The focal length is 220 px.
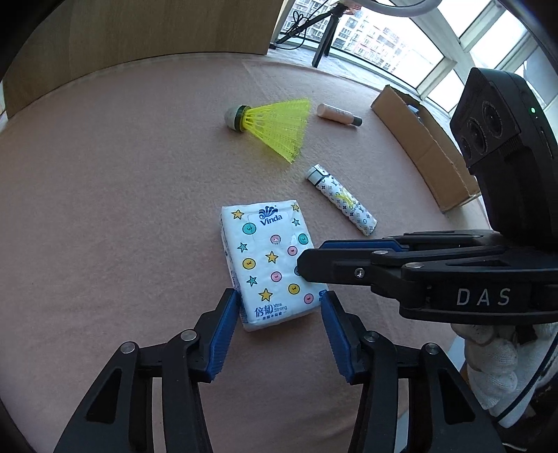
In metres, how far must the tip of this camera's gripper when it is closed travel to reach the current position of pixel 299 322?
0.034

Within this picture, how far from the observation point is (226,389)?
0.112 m

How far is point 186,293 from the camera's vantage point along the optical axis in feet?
0.425

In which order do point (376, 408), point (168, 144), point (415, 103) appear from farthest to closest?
point (415, 103) → point (168, 144) → point (376, 408)

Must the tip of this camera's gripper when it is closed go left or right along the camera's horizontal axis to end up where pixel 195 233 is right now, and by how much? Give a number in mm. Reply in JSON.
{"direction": "left", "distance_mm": 61}

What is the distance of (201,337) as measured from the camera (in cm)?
7.5

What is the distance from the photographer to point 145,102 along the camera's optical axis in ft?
0.591

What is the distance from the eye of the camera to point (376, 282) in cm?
8.0

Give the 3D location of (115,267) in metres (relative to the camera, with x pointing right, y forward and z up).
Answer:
(-0.115, 0.117, -0.021)

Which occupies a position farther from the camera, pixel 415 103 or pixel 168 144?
pixel 415 103

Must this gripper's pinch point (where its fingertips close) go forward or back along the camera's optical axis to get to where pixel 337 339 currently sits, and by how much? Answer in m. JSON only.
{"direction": "back", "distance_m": 0.049}

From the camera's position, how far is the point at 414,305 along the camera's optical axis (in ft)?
0.208

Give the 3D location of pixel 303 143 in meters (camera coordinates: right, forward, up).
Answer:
(0.026, 0.225, 0.106)

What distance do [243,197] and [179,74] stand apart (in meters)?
0.240

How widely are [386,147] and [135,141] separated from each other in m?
0.348

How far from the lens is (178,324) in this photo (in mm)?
120

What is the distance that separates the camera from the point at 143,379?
55mm

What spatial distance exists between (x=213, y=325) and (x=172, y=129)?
19.2 centimetres

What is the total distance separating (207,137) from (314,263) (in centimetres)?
16.1

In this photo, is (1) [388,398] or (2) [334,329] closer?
(1) [388,398]

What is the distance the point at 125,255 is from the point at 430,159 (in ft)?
1.373

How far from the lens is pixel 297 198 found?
0.190 metres

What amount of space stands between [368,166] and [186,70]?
0.999ft

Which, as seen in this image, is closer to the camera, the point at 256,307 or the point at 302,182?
the point at 256,307

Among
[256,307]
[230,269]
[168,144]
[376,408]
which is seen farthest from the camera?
[168,144]

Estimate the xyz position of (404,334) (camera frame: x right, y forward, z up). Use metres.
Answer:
(0.124, 0.172, -0.096)

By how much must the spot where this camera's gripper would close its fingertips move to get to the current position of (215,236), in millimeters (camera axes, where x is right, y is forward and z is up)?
(-47, 21, 36)
